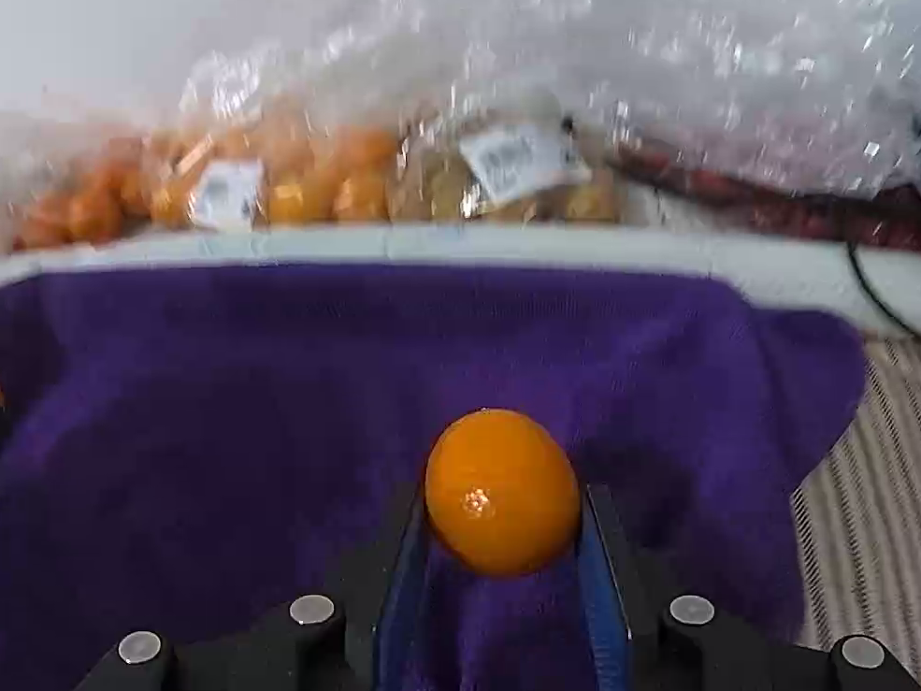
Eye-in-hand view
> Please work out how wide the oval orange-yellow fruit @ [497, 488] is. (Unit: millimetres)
30 mm.
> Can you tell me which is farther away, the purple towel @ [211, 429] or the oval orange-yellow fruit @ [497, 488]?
The purple towel.
